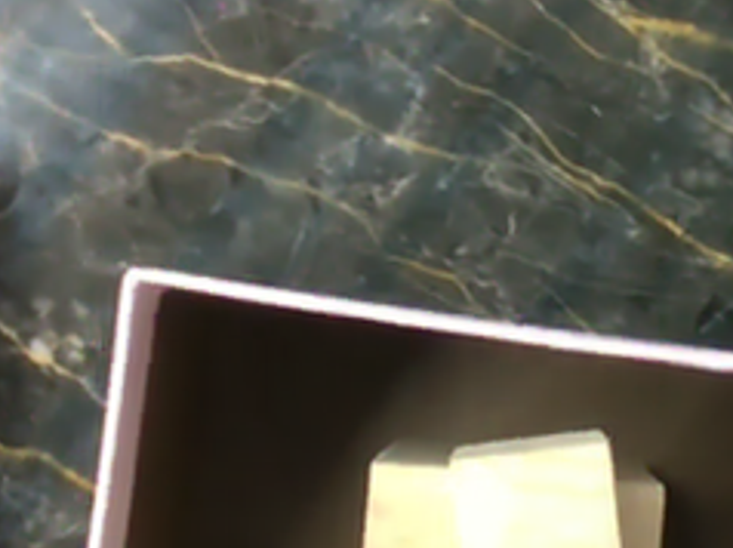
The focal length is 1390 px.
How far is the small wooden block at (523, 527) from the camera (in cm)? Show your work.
Physical span ≈ 2.9 cm
Edge pixels: (459, 535), (618, 517)
Apparent span = √((618 - 459)² + (535 - 517)²) = 160 px
Depth = focal length · physical span / apparent span = 1390 · 2.9 / 160 = 25.2 cm
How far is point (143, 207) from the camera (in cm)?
34.1
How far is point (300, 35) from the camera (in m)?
0.341
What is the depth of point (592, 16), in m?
0.341
